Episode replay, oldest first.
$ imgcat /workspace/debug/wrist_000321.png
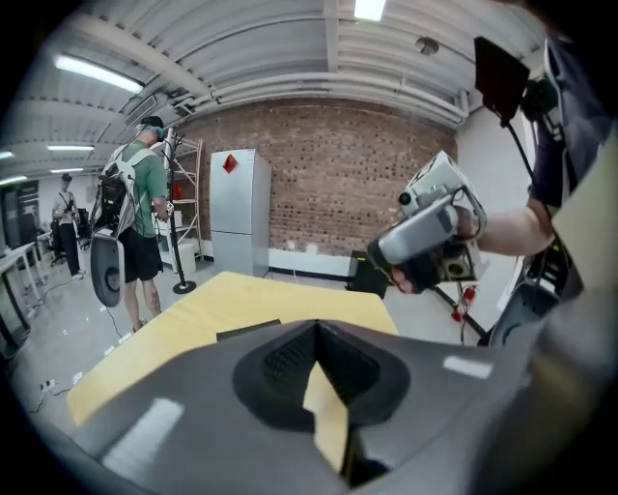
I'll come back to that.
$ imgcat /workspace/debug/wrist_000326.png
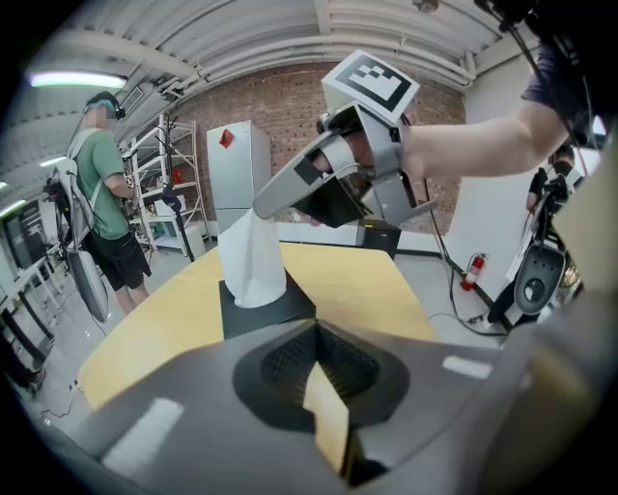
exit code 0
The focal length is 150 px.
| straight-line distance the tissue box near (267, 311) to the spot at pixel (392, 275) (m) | 0.33 |
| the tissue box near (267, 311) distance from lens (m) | 0.16 |
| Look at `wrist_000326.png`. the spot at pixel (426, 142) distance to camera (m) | 0.10 |
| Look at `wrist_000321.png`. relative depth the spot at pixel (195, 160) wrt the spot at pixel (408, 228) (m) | 1.66 |
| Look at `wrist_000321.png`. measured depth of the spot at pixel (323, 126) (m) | 1.52 |
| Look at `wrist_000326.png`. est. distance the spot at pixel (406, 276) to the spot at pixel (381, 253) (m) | 1.34 |
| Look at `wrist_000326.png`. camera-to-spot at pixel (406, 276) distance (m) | 1.47 |
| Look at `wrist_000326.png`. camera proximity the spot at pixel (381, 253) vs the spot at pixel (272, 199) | spot at pixel (272, 199) |
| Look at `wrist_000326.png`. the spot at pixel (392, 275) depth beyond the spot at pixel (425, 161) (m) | 0.24 |
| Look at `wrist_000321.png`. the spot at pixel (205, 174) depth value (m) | 1.83 |
